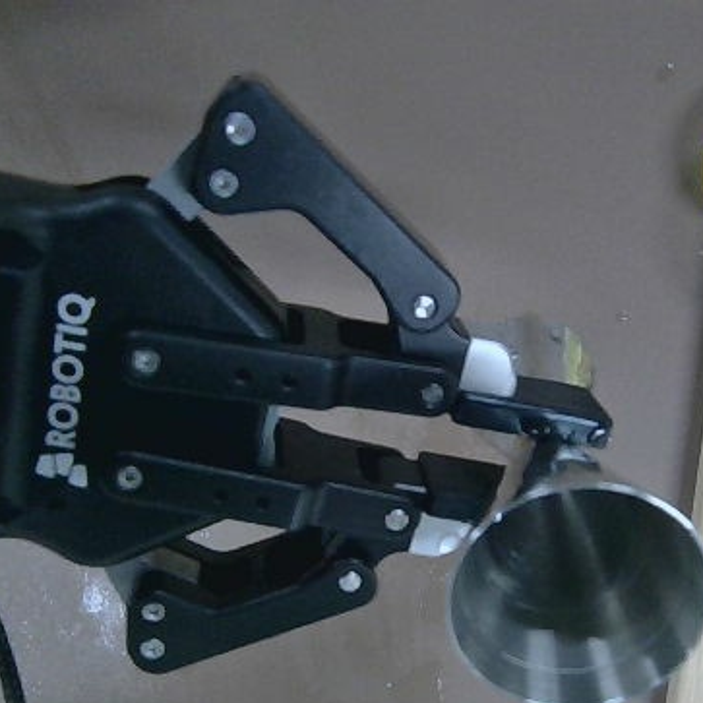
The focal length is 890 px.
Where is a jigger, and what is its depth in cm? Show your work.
Pixel: (581, 595)
Opposite edges: (477, 530), (685, 658)
Size in the image = sqrt((685 - 477)^2 + (658 - 530)^2) = 244 px
Physical size: about 4.6 cm
Distance from the camera = focal length * physical size / size in the image = 890 * 4.6 / 244 = 16.8 cm
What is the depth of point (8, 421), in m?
0.174
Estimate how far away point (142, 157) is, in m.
0.375
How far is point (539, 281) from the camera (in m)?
0.373
